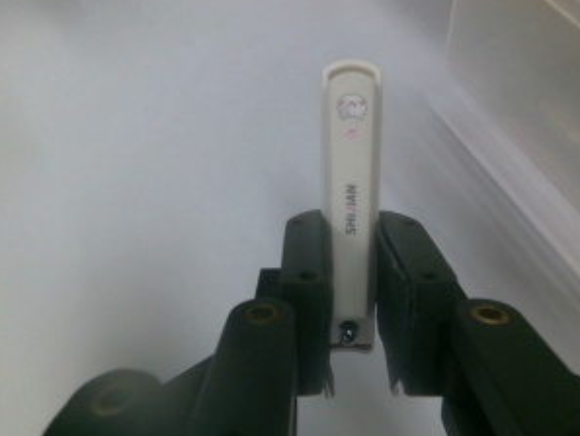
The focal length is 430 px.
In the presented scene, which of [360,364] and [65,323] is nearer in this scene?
[360,364]

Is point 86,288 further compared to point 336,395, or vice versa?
point 86,288

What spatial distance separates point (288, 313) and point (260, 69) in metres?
0.168

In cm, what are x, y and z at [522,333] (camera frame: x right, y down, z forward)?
(3.5, 1.7, 6.2)

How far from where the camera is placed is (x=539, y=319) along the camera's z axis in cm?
14.3

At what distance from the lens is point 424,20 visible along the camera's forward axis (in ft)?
0.673

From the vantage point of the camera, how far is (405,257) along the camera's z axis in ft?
0.261

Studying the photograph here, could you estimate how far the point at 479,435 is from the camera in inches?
2.35

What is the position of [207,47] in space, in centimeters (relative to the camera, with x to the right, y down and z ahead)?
(-4.2, -8.8, 22.3)

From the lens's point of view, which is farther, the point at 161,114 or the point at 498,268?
the point at 161,114

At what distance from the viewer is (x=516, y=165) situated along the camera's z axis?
16.7 cm

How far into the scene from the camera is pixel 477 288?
0.152m

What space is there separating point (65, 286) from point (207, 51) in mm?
132

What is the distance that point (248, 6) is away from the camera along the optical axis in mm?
230

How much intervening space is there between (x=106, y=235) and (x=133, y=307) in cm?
3.7

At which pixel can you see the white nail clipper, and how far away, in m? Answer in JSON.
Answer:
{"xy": [348, 182], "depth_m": 0.083}

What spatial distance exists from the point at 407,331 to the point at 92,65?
8.94 inches

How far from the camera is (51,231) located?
0.195 m
